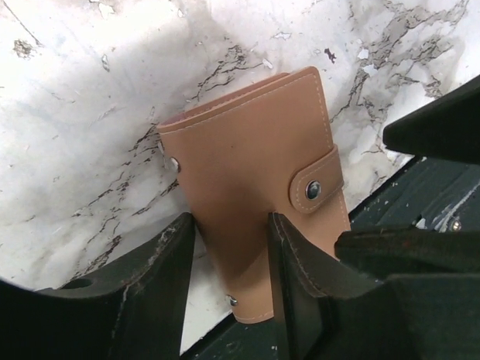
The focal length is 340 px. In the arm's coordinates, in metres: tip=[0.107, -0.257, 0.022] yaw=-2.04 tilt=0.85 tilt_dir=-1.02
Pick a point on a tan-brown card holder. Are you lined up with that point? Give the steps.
Tan-brown card holder: pixel (250, 166)
Where the gripper would land if lowered straight down: (232, 220)
Error right in the picture ≈ 0.003 m
Error up in the picture ≈ 0.025 m
Picture right, in the arm's axes = (cos(yaw), sin(yaw)) = (cos(-2.04), sin(-2.04)) = (-0.452, -0.892)
Picture up, in the arm's axes = (-sin(yaw), cos(yaw)) = (0.892, -0.452)
Move = error right × picture right + error up × picture up = 0.003 × (-0.452, -0.892) + 0.025 × (0.892, -0.452) = (0.021, -0.014) m
Goal = tip + move = (0.107, -0.257) + (0.021, -0.014) = (0.128, -0.271) m
Length of the move = √(0.021² + (-0.014)²) = 0.025 m
Lined up (within 0.02 m)? 0.025 ≥ 0.02, so no
